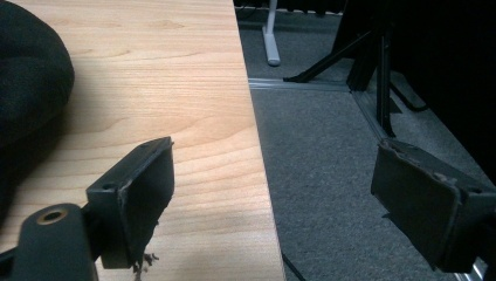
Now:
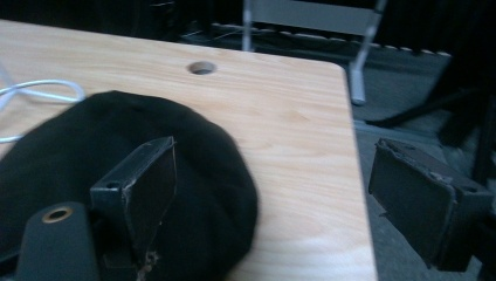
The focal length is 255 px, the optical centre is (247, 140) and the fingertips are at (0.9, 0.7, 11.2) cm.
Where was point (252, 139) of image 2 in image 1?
[104, 48]
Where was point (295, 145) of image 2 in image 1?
[163, 49]
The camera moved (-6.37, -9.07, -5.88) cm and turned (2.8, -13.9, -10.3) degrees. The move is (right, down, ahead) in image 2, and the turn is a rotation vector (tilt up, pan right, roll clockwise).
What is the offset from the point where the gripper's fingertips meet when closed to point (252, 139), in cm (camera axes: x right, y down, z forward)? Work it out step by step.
Same point in image 1: (104, 48)
Lens distortion: small
Corrected for the turn = (104, 48) rotated by (-2.8, 13.9, 10.3) degrees = (193, 53)
Disparity in y = 53 − 139 = -86 px
Pixels from centre = 53 − 140 = -87 px
Depth = (focal length × move down − pixels from centre × move ahead) ÷ disparity = (255 × (-9.07) − (-87) × (-5.88)) ÷ (-86) = (-2312.85 − 511.56) ÷ (-86) = -2824.41 ÷ (-86) = 32.8 cm
Right of the camera = (x − centre x) × depth ÷ focal length = (252 − 247) × 32.8 ÷ 255 = 0.6 cm
Down from the camera = (y − centre y) × depth ÷ focal length = (139 − 140) × 32.8 ÷ 255 = -0.1 cm
From the fingertips = (right, down, depth) − fingertips = (0.6, -0.1, 32.8) − (0.9, 0.7, 11.2) = (-0.3, -0.8, 21.6) cm
Between the fingers? no
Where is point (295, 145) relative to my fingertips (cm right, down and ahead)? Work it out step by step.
Same point in image 1: (163, 49)
Lens distortion: small
Corrected for the turn = (163, 49) rotated by (-2.8, 13.9, 10.3) degrees = (243, 59)
Disparity in y = 59 − 145 = -86 px
Pixels from centre = 59 − 140 = -81 px
Depth = (focal length × move down − pixels from centre × move ahead) ÷ disparity = (255 × (-9.07) − (-81) × (-5.88)) ÷ (-86) = (-2312.85 − 476.28) ÷ (-86) = -2789.13 ÷ (-86) = 32.4 cm
Right of the camera = (x − centre x) × depth ÷ focal length = (295 − 247) × 32.4 ÷ 255 = 6.1 cm
Down from the camera = (y − centre y) × depth ÷ focal length = (145 − 140) × 32.4 ÷ 255 = 0.6 cm
From the fingertips = (right, down, depth) − fingertips = (6.1, 0.6, 32.4) − (0.9, 0.7, 11.2) = (5.2, -0.1, 21.2) cm
Between the fingers? no
